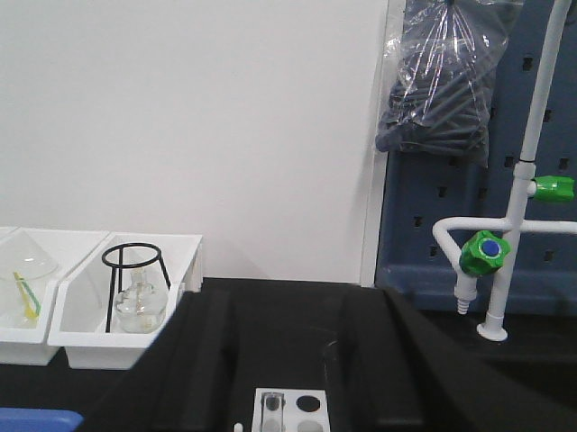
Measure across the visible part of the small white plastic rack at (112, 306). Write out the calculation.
Physical size ≈ 24.7 cm
Endpoints: (67, 356), (176, 235)
Size in pixels = √((176 − 67)² + (356 − 235)²) = 163 px
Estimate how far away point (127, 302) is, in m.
0.643
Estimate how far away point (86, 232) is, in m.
0.764
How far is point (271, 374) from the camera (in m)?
0.606
